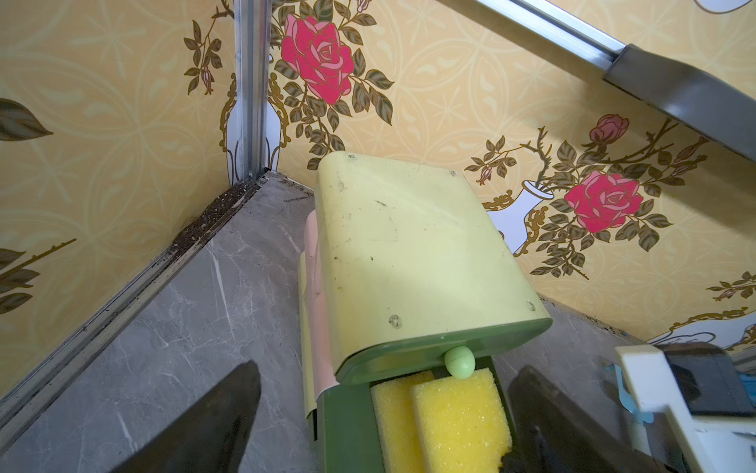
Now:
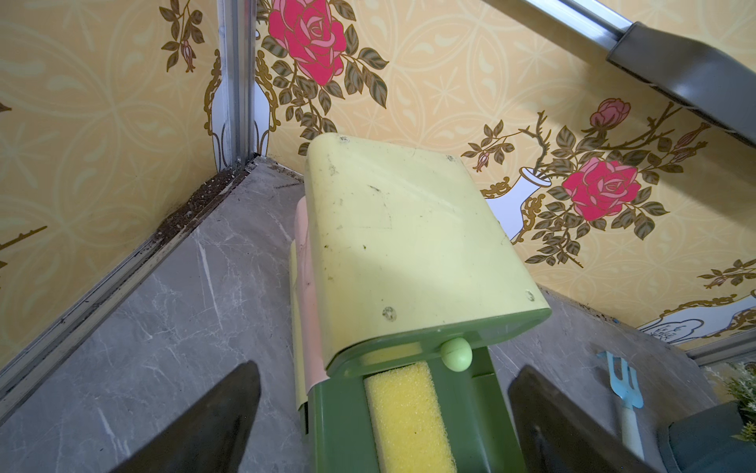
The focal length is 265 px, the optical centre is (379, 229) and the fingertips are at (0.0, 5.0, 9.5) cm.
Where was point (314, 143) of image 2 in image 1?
[324, 161]
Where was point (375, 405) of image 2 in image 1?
[382, 413]
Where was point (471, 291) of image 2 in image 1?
[473, 300]
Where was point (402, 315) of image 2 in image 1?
[407, 322]
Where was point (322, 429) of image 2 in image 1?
[329, 435]
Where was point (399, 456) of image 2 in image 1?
[405, 464]
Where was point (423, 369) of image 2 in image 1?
[428, 377]
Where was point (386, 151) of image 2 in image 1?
[391, 168]
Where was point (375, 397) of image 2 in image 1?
[382, 404]
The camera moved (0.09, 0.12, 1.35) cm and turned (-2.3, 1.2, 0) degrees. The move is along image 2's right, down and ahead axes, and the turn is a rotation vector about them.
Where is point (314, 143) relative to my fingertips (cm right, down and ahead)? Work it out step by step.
In image 1: (324, 161)
Lens distortion: small
Corrected for the turn = (324, 161) rotated by (2.3, -1.2, 0) degrees = (318, 149)
Parallax in y = 149 - 143 = 6 px, too small to triangulate
Depth ~ 25.5 cm
Right of the camera ~ -6.3 cm
Down from the camera ~ -7.8 cm
Offset = (right, down, depth) - fingertips = (-6.3, -7.8, 25.5) - (0.0, 5.0, 9.5) = (-6.3, -12.8, 16.0) cm
Would closing now pinch that exact spot? no
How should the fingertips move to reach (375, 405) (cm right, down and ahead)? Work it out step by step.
In image 1: (382, 413)
Lens distortion: small
Corrected for the turn = (382, 413) rotated by (2.3, -1.2, 0) degrees = (376, 398)
Parallax in y = 398 - 405 = -7 px, too small to triangulate
Depth ~ 25.4 cm
Right of the camera ~ -0.4 cm
Down from the camera ~ 15.9 cm
Offset = (right, down, depth) - fingertips = (-0.4, 15.9, 25.4) - (0.0, 5.0, 9.5) = (-0.4, 10.9, 15.9) cm
Would closing now pinch that exact spot? no
